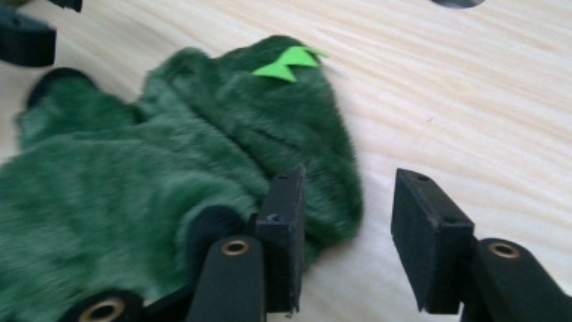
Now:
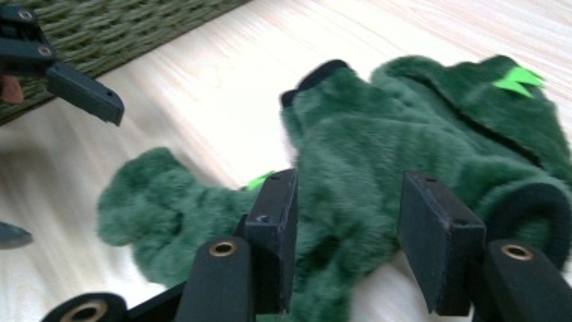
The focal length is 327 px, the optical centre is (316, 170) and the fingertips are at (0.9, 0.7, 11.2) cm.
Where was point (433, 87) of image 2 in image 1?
[199, 84]
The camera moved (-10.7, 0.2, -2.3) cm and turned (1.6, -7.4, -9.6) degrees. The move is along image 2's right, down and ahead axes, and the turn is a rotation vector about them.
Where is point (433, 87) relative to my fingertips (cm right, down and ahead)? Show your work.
In image 1: (199, 84)
Lens distortion: small
Without the rotation = (199, 84) rotated by (-1.6, 7.4, 9.6) degrees = (260, 82)
Disparity in x = 260 − 433 = -173 px
Pixels from centre = 260 − 316 = -56 px
Depth = (focal length × move right − pixels from centre × move ahead) / disparity = (327 × (-10.7) − (-56) × (-2.3)) / (-173) = (-3498.9 − 128.8) / (-173) = -3627.7 / (-173) = 21.0 cm
Right of the camera = (x − centre x) × depth / focal length = (433 − 316) × 21.0 / 327 = 7.5 cm
Down from the camera = (y − centre y) × depth / focal length = (87 − 170) × 21.0 / 327 = -5.3 cm
From the fingertips = (right, down, depth) − fingertips = (7.5, -5.3, 21.0) − (0.9, 0.7, 11.2) = (6.6, -6.0, 9.8) cm
Between the fingers? no
